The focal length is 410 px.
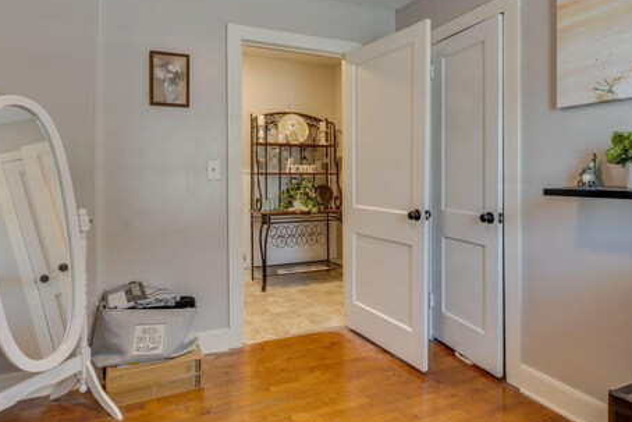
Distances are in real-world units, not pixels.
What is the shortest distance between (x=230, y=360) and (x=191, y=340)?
1.01 ft

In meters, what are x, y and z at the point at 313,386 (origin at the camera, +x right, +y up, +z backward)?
(-0.01, -0.91, -2.22)

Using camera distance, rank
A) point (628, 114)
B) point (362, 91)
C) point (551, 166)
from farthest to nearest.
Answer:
point (362, 91) > point (551, 166) > point (628, 114)

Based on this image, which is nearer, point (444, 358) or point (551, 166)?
point (551, 166)

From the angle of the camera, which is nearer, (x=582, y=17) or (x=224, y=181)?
(x=582, y=17)

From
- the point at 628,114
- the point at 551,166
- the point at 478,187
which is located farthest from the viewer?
the point at 478,187

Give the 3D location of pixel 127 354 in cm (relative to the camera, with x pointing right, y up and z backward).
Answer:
(-95, -71, -212)

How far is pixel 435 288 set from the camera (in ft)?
8.84

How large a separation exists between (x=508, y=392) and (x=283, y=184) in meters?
3.09

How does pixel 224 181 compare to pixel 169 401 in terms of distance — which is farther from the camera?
pixel 224 181

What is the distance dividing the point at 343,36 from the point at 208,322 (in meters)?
2.13

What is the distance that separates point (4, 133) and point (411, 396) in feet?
7.27

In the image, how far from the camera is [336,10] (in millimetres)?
2769

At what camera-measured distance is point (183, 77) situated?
238cm

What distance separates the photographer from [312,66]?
4.71 metres

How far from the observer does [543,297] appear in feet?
6.53

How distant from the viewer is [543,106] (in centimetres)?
191

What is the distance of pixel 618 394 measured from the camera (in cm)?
139

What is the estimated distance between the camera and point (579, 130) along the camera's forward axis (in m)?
1.77

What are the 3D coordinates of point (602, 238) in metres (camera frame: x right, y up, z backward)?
(1.20, -0.11, -1.72)

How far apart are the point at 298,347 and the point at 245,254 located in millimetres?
2077

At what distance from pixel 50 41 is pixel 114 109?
0.44 meters

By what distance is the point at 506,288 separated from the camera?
2.18m
